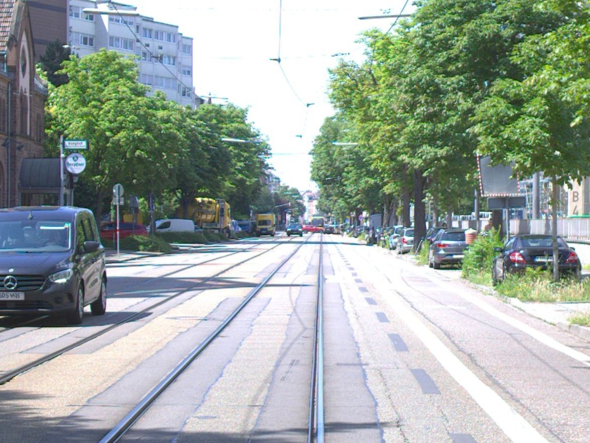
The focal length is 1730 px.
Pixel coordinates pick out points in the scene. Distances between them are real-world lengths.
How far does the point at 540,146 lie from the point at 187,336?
15.6 meters

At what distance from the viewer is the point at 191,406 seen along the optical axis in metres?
14.7

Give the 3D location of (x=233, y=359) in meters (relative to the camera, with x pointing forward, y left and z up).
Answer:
(19.97, 0.71, -1.58)

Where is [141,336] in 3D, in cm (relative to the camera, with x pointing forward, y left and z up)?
(2374, 211, -156)

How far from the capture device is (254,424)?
13.3 meters

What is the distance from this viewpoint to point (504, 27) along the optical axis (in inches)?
1845

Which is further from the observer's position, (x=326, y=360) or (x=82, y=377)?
(x=326, y=360)

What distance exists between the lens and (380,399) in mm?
15422

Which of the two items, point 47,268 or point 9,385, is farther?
point 47,268

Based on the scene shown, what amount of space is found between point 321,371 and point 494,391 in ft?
8.41

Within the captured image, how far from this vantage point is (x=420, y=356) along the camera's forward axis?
20.8 metres

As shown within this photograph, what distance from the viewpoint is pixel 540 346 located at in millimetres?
23395

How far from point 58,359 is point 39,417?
6.01 metres

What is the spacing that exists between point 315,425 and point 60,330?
12185 mm

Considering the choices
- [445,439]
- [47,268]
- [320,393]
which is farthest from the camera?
[47,268]

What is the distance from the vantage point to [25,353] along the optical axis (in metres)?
20.7

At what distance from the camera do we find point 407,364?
64.3 feet

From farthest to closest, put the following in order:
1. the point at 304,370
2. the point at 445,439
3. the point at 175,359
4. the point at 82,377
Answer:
1. the point at 175,359
2. the point at 304,370
3. the point at 82,377
4. the point at 445,439

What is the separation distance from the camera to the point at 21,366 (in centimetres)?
1872

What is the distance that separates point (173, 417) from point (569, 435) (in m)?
3.17

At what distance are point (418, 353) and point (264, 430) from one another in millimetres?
8553

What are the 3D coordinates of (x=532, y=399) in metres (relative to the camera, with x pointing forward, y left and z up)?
(15.77, -2.17, -1.62)

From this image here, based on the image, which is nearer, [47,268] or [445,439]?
[445,439]
